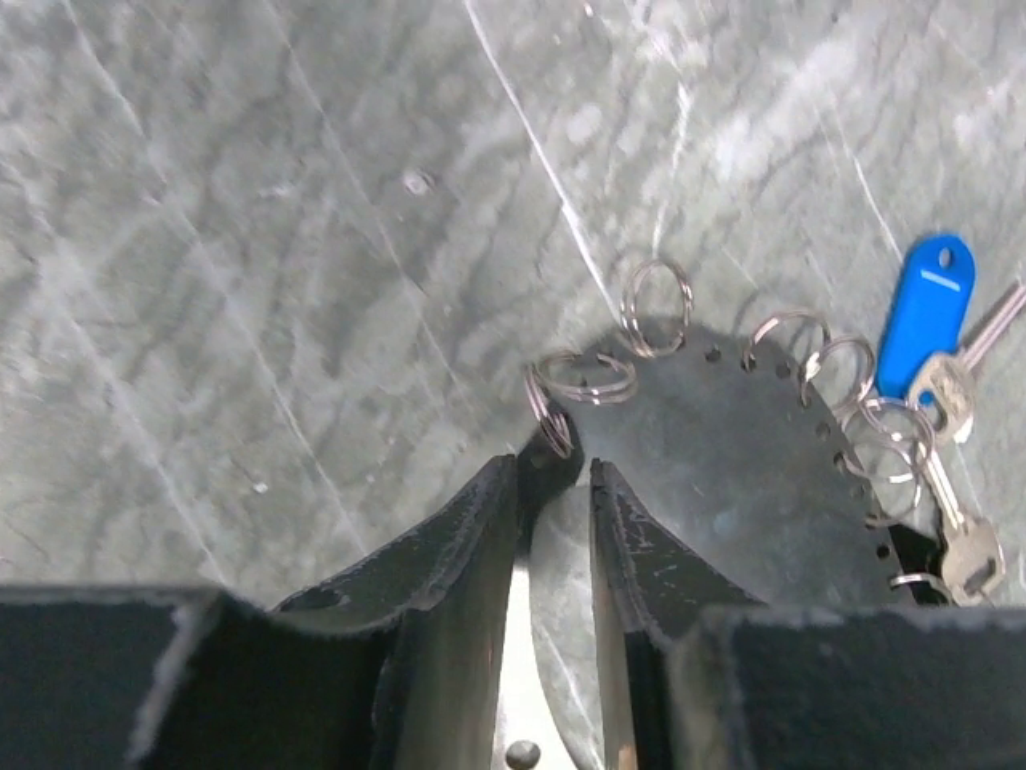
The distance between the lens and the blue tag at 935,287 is 18.7 cm.
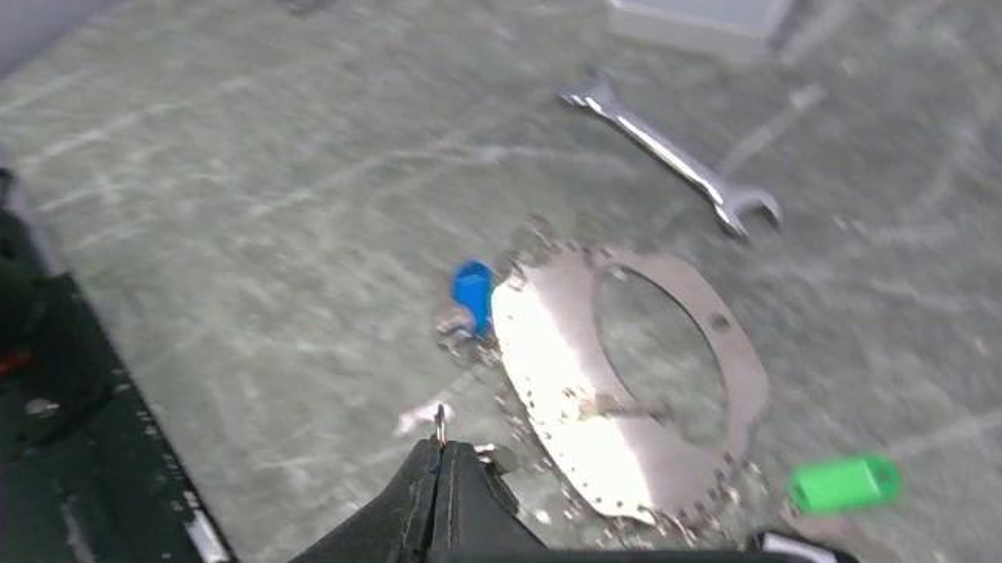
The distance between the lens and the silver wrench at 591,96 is 43.7 cm.
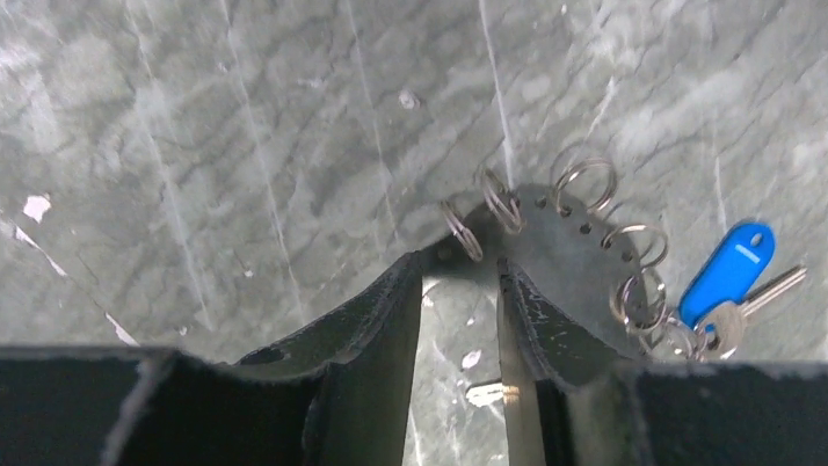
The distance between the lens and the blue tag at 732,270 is 19.1 cm.
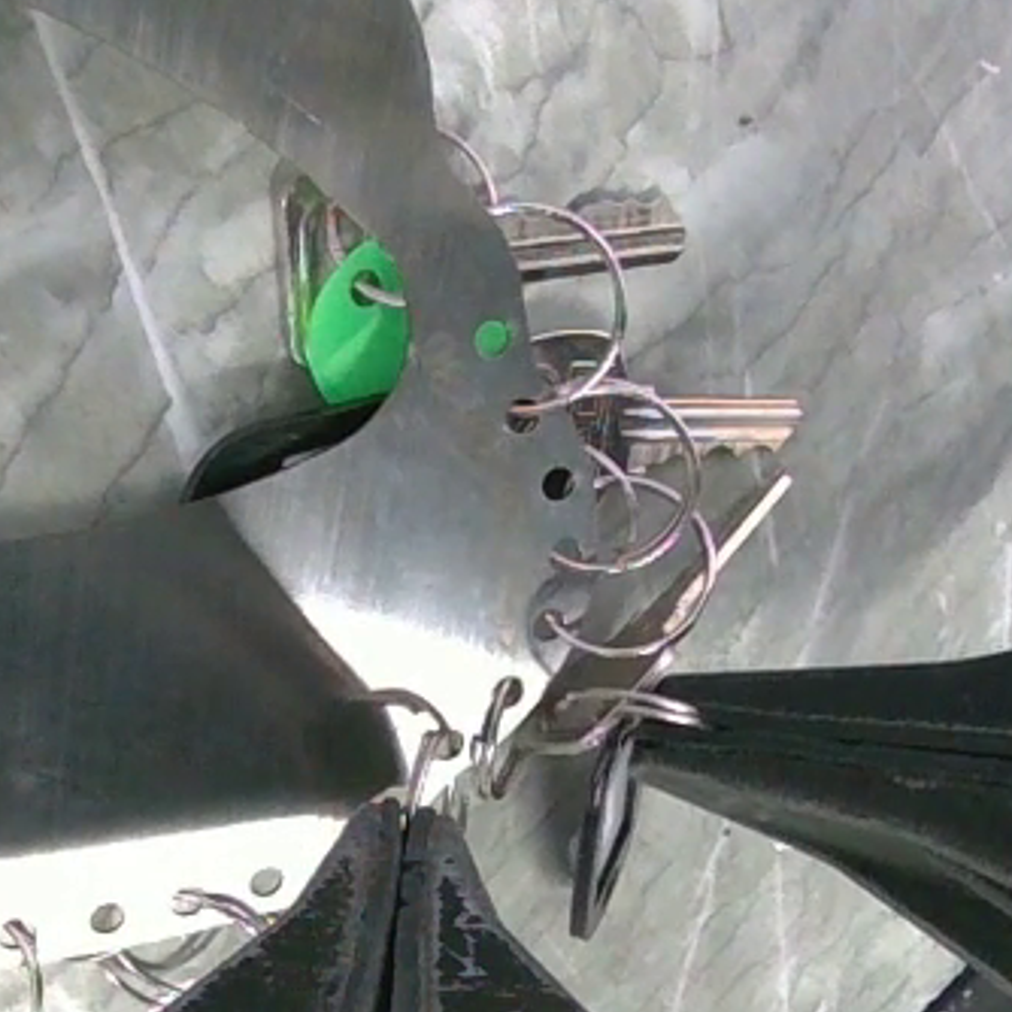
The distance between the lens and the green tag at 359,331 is 14.2 cm.
